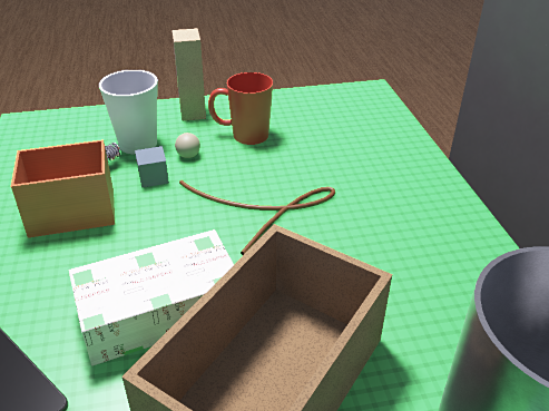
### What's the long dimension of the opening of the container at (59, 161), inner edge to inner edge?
4.2 inches.

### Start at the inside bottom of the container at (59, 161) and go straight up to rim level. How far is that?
3.2 inches.

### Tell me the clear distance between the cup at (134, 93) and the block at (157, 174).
1.8 inches.

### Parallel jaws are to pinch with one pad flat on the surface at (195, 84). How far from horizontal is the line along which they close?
0 degrees.

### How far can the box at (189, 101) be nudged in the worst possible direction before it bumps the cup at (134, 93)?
2.1 inches.

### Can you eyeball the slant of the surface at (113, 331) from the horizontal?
90 degrees.

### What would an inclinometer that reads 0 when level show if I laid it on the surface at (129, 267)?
0 degrees.

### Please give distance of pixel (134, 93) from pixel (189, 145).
5.4 inches.

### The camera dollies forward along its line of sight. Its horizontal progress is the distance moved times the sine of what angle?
51 degrees.

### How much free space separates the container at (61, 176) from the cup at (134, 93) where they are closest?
3.2 inches.

